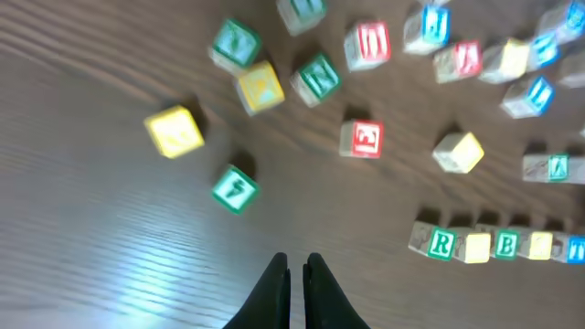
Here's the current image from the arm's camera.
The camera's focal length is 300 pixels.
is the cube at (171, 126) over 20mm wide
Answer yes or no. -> Yes
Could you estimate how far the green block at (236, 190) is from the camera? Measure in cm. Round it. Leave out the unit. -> 24
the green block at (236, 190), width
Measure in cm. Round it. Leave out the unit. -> 3
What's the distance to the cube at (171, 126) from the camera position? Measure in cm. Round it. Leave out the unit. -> 23
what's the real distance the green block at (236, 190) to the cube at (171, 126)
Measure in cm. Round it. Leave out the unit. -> 7
